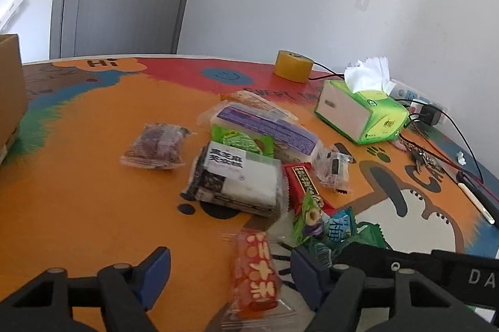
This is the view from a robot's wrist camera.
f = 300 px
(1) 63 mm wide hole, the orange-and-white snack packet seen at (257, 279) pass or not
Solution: Yes.
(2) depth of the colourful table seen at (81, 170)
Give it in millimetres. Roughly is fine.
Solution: 224
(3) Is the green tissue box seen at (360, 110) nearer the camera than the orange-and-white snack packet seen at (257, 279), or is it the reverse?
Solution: orange-and-white snack packet
